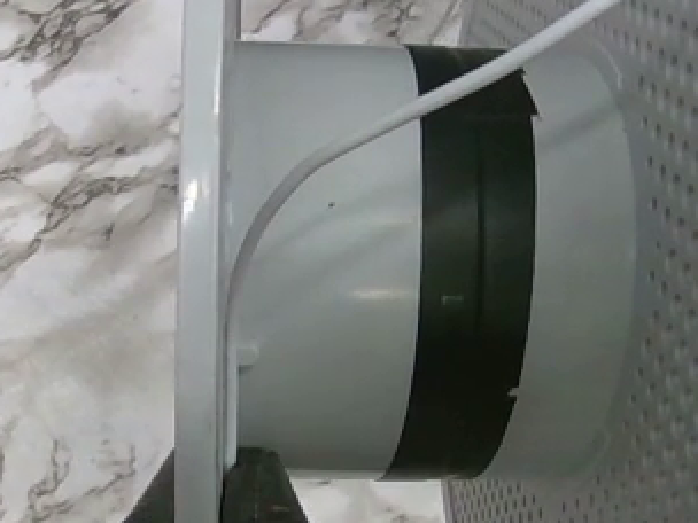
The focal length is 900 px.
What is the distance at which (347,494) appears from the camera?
0.388 metres

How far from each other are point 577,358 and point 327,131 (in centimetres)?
5.0

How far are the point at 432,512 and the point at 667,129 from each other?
0.964ft

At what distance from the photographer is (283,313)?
0.422ft

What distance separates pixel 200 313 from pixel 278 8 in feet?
1.174

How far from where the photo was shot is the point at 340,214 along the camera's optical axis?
0.130m

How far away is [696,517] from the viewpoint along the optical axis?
11.6 cm

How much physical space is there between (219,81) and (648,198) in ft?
0.252

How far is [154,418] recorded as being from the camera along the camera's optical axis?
37.6cm

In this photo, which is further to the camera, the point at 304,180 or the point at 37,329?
the point at 37,329

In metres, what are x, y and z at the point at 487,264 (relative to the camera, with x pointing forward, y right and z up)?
(0.132, 0.020, -0.001)

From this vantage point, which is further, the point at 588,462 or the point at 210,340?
the point at 588,462

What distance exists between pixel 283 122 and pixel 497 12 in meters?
0.086

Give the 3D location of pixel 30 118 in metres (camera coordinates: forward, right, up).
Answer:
(0.387, -0.138, 0.062)

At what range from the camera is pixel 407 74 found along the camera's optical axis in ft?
0.469

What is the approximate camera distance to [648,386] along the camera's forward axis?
0.427ft

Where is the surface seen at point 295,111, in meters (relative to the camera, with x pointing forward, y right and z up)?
(0.135, -0.008, 0.022)

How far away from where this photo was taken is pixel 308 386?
0.133m

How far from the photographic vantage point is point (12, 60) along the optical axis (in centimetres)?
38.9

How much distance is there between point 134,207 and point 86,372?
0.075 metres

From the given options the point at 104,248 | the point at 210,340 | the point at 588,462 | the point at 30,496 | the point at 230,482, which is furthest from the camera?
the point at 104,248

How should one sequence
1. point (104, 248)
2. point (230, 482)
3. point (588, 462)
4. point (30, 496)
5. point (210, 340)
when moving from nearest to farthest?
point (210, 340), point (230, 482), point (588, 462), point (30, 496), point (104, 248)

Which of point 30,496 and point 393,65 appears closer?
point 393,65
